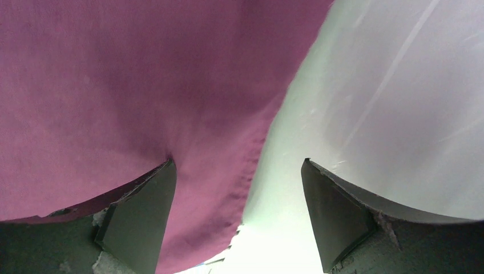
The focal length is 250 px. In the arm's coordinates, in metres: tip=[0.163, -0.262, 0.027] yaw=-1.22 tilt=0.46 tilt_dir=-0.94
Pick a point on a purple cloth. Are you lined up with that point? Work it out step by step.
Purple cloth: at (145, 81)
Going straight down, the gripper lands at: (225, 145)
Error right in the picture: about -0.037 m
Error up in the picture: about 0.056 m
Picture right, in the arm's axes = (cos(yaw), sin(yaw)) = (cos(-1.22), sin(-1.22)) = (0.344, -0.939)
Picture up, in the arm's axes = (-sin(yaw), cos(yaw)) = (0.939, 0.344)
Move = error right * picture right + error up * picture up = -0.037 * (0.344, -0.939) + 0.056 * (0.939, 0.344) = (0.040, 0.054) m
New position = tip + move = (0.163, -0.262) + (0.040, 0.054) = (0.203, -0.208) m
Distance to move = sqrt(0.040^2 + 0.054^2) = 0.067 m
Lined up (within 0.02 m)? 0.067 >= 0.02, so no
